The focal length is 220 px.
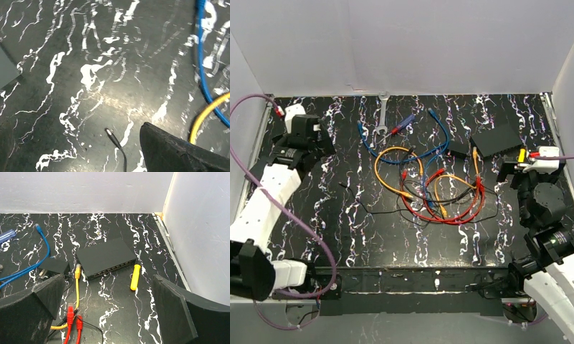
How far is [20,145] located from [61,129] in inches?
2.62

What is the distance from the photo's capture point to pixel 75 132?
317 mm

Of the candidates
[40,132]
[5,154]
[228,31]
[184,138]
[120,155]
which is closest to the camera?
[5,154]

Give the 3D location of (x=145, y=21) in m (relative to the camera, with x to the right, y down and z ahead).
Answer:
(0.046, -0.100, 0.353)

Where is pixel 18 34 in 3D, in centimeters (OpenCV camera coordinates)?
(-14.7, -7.8, 31.2)

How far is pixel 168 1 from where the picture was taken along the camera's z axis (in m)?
0.363

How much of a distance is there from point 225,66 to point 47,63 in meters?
0.279

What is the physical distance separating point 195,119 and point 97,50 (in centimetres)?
18.5

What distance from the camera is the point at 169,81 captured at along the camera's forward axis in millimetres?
352

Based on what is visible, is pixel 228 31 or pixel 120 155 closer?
pixel 120 155

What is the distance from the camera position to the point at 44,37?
320 millimetres

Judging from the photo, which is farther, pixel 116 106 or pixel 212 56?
pixel 212 56

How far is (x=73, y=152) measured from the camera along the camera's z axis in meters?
0.313

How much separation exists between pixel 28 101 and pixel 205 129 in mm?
277

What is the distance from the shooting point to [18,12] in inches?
12.40

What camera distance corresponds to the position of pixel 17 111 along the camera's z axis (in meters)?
0.302

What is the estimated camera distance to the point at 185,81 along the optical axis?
1.170ft

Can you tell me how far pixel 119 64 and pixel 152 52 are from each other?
5.4 cm

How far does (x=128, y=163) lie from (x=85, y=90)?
130 mm

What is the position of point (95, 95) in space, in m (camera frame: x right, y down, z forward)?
(-0.030, 0.015, 0.327)

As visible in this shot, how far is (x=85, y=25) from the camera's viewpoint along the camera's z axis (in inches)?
13.13

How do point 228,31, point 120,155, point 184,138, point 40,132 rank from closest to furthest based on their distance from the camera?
point 40,132, point 120,155, point 184,138, point 228,31
